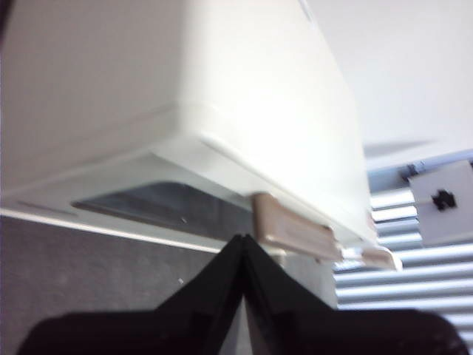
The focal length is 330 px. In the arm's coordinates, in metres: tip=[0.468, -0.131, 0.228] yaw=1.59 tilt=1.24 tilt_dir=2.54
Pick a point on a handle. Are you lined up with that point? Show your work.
Handle: pixel (292, 230)
Spot straight below the gripper: (225, 262)
Error right in the image ≈ 0.081 m
Error up in the image ≈ 0.039 m
Image right, in the arm's axes = (cos(yaw), sin(yaw)) = (cos(1.59), sin(1.59)) = (-0.019, 1.000)
Image up, in the arm's axes = (-sin(yaw), cos(yaw)) = (-1.000, -0.019)
Move = error right × image right + error up × image up = 0.081 × (-0.019, 1.000) + 0.039 × (-1.000, -0.019) = (-0.041, 0.080) m
Goal = tip + move = (0.468, -0.131) + (-0.041, 0.080) = (0.427, -0.051) m
Distance to move = √((-0.041)² + 0.080²) = 0.090 m
Lined up (within 0.02 m)? 0.090 ≥ 0.02, so no
